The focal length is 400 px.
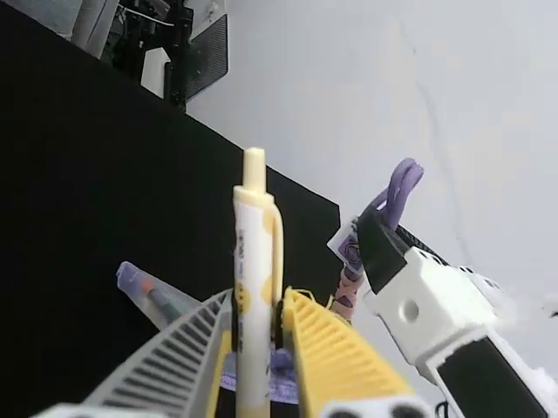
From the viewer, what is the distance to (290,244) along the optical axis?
25.55 inches

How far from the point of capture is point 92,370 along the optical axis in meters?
0.353

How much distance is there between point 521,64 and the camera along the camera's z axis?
27.77 inches

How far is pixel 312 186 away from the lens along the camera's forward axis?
35.97 inches

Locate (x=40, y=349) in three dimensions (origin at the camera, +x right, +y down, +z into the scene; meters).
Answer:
(-0.188, 0.119, 0.326)

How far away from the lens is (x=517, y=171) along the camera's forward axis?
2.165 ft

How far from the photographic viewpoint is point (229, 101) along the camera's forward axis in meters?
1.229

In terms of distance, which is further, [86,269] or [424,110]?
[424,110]

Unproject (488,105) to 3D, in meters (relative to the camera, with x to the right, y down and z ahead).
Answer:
(0.397, -0.180, 0.722)

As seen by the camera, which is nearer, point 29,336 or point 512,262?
point 29,336

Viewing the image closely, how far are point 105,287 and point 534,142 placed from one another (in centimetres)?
67.9

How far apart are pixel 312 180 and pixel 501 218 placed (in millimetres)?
397

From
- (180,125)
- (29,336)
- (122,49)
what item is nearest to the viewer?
(29,336)

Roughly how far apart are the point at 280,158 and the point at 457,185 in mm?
437

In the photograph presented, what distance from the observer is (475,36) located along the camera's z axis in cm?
77.8

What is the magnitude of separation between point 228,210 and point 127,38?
1.141m

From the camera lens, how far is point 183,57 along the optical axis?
1.417 m

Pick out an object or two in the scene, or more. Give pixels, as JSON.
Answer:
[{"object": "pouch", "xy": [147, 293]}, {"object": "pale yellow pen", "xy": [255, 252]}]
